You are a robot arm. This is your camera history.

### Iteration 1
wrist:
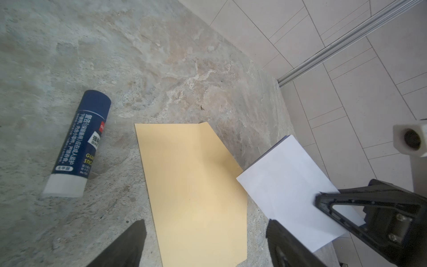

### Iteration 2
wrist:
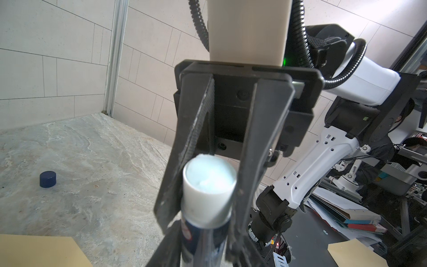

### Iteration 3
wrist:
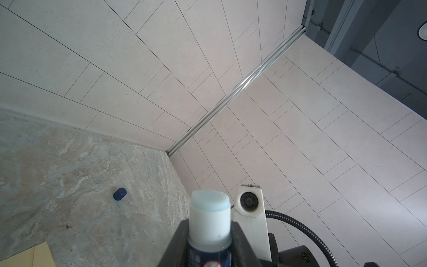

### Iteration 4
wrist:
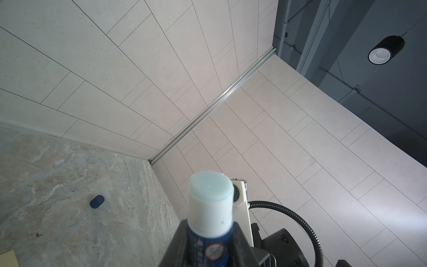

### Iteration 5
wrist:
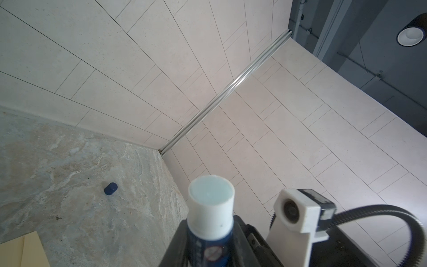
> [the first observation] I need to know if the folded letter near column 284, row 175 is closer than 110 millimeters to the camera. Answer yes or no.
no
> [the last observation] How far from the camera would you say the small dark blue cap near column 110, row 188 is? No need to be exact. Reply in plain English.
Seen from the camera, the small dark blue cap near column 110, row 188 lies at a depth of 432 millimeters.
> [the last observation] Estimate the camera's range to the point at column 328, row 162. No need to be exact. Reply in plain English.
From the look of it, the point at column 328, row 162 is 648 millimeters from the camera.
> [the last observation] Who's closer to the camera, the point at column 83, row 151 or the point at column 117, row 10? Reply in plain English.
In the depth comparison of the point at column 83, row 151 and the point at column 117, row 10, the closer one is the point at column 117, row 10.
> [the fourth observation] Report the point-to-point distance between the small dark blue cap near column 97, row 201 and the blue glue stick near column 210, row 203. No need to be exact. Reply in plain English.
The distance separating the small dark blue cap near column 97, row 201 and the blue glue stick near column 210, row 203 is roughly 481 millimeters.
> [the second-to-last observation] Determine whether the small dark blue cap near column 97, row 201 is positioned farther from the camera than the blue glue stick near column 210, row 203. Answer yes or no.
yes
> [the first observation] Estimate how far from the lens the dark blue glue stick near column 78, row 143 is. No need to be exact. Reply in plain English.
The distance between the camera and the dark blue glue stick near column 78, row 143 comes out to 131 millimeters.
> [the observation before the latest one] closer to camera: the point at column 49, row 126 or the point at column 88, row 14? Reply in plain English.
Comparing how far the point at column 49, row 126 and the point at column 88, row 14 are from the camera, the nearer is the point at column 88, row 14.
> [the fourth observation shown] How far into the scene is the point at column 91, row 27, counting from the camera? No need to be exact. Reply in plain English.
In camera coordinates, the point at column 91, row 27 has a depth of 370 millimeters.
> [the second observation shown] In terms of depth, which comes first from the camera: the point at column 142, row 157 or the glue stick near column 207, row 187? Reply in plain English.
Between the point at column 142, row 157 and the glue stick near column 207, row 187, the one closer to the camera is the glue stick near column 207, row 187.
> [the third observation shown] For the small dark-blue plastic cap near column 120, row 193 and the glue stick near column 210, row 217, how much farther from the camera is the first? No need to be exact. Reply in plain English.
From the camera, the small dark-blue plastic cap near column 120, row 193 is more distant than the glue stick near column 210, row 217 by 353 millimeters.
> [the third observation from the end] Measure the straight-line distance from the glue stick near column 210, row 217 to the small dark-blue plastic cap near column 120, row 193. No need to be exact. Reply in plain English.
Straight-line distance, the glue stick near column 210, row 217 to the small dark-blue plastic cap near column 120, row 193: 443 millimeters.
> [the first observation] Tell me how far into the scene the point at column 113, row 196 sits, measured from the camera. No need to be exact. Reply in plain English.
From the look of it, the point at column 113, row 196 is 156 millimeters from the camera.
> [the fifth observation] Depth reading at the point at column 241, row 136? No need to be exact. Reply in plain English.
The camera sees the point at column 241, row 136 at a depth of 796 millimeters.
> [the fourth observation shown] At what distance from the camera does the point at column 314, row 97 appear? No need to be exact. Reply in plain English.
From the look of it, the point at column 314, row 97 is 754 millimeters from the camera.
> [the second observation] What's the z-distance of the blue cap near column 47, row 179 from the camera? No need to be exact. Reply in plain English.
The blue cap near column 47, row 179 is at a depth of 328 millimeters.
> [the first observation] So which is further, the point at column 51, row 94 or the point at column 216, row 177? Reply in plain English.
Checking the point at column 51, row 94 against the point at column 216, row 177, the farther from the camera turns out to be the point at column 216, row 177.
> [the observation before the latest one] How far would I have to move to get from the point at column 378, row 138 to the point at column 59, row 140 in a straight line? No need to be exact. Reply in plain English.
The 3D distance between the point at column 378, row 138 and the point at column 59, row 140 comes to 1219 millimeters.
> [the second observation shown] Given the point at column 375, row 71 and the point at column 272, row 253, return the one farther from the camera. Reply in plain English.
For the point at column 375, row 71 versus the point at column 272, row 253, the deeper object is the point at column 272, row 253.
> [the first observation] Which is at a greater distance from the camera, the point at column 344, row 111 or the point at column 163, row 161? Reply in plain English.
Of the pair the point at column 344, row 111 and the point at column 163, row 161, the one farther out is the point at column 344, row 111.
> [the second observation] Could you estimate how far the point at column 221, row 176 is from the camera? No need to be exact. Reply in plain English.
The point at column 221, row 176 sits 66 millimeters from the camera.
